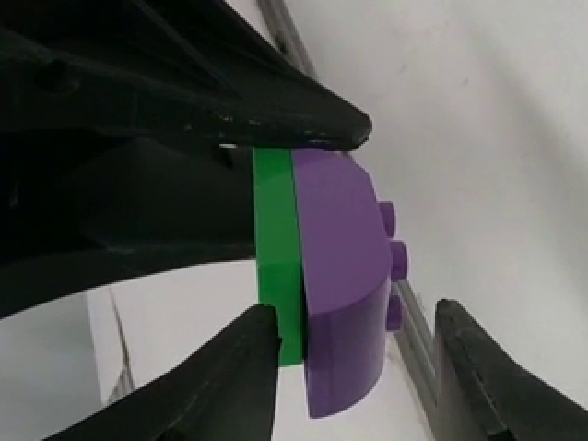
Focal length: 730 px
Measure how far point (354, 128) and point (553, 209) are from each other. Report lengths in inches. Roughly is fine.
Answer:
8
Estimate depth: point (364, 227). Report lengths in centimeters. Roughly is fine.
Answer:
16
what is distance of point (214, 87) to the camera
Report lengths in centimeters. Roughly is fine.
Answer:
19
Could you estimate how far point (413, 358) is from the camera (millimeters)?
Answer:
465
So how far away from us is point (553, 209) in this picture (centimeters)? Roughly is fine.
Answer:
37
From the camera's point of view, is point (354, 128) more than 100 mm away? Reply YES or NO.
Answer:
YES.
